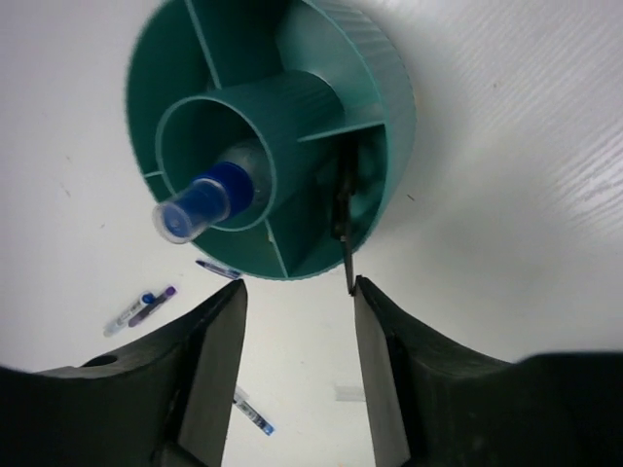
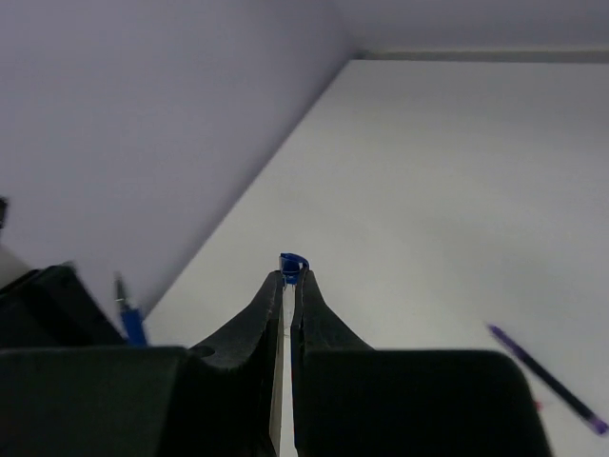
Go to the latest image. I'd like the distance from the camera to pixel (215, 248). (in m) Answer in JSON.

{"value_m": 0.702}

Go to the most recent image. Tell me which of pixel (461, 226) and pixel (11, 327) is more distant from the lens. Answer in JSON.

{"value": "pixel (461, 226)"}

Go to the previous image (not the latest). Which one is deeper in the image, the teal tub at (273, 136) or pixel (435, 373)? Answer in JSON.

{"value": "teal tub at (273, 136)"}

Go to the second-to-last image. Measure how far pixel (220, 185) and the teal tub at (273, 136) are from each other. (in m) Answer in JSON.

{"value_m": 0.029}

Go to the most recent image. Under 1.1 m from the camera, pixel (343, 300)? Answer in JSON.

{"value": true}

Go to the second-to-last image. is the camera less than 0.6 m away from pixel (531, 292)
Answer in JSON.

{"value": true}

